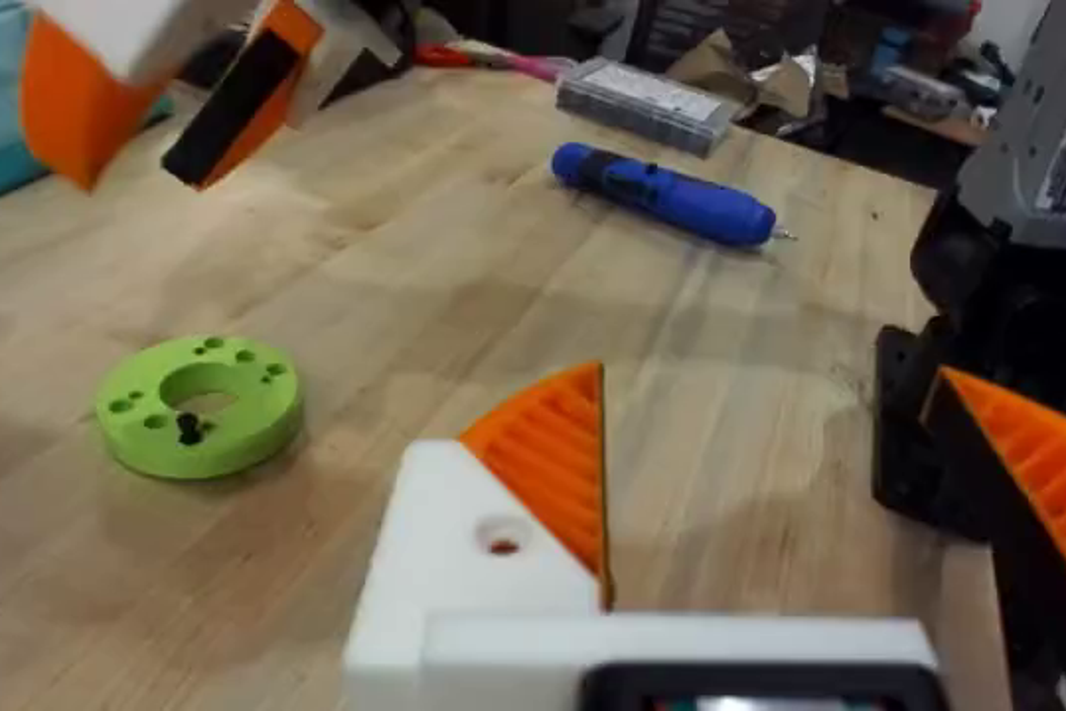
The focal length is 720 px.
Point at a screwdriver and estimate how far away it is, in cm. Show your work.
Pixel: (660, 194)
Edge pixels: (551, 158), (777, 233)
Span in the image = sqrt((777 - 551)^2 + (233 - 158)^2) = 238 px
Actual span ≈ 21.1 cm
Depth = focal length * actual span / span in the image = 720 * 21.1 / 238 = 63.8 cm
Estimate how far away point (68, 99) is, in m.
0.21
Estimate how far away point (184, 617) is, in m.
0.28
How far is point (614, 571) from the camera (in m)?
0.34
